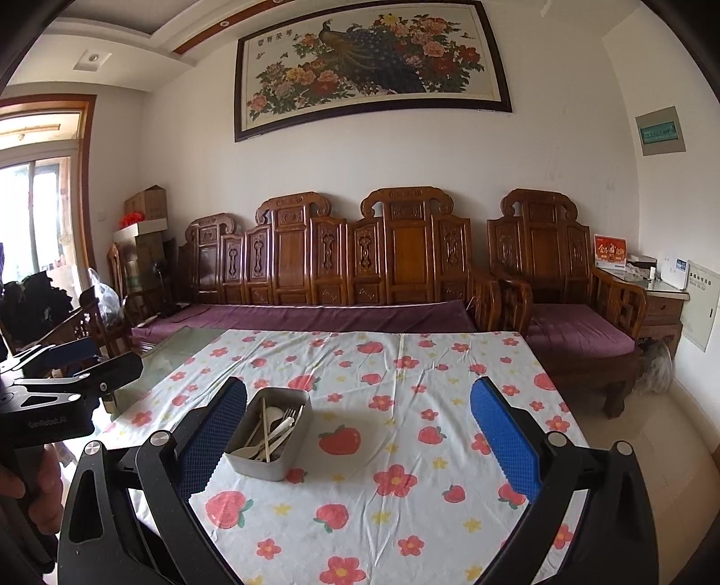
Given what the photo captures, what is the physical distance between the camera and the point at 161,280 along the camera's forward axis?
1.590 meters

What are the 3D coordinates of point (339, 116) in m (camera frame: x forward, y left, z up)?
(1.377, 0.116, 1.112)

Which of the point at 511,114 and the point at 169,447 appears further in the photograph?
the point at 511,114

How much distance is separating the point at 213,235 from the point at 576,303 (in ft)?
7.841

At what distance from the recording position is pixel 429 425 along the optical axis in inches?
19.22

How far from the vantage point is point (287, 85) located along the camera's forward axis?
1.342m

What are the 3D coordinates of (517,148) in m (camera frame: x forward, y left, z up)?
(1.211, -0.906, 0.885)

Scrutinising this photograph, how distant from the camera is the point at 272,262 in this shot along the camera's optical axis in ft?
5.427

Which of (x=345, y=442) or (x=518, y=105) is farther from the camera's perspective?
(x=518, y=105)

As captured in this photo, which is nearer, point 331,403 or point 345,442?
point 345,442

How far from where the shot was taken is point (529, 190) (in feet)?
4.069

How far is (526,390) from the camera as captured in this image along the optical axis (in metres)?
0.536

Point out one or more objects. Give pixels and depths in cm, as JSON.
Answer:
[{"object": "tin", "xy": [270, 464], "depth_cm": 36.1}]

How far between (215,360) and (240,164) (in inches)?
55.92

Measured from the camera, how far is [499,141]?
1225 millimetres

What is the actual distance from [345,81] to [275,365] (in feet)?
5.288

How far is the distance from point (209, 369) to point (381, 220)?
1.149m

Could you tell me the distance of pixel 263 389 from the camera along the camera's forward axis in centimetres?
55.5
